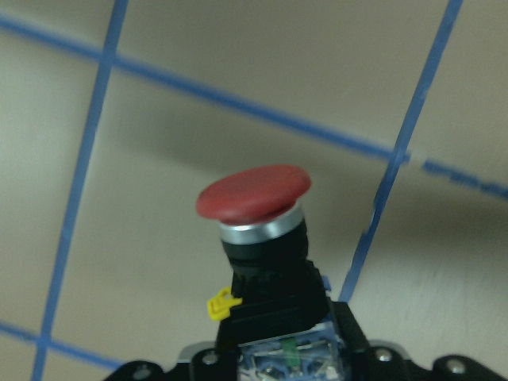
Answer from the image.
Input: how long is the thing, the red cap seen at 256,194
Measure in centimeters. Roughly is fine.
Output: Approximately 5 cm.
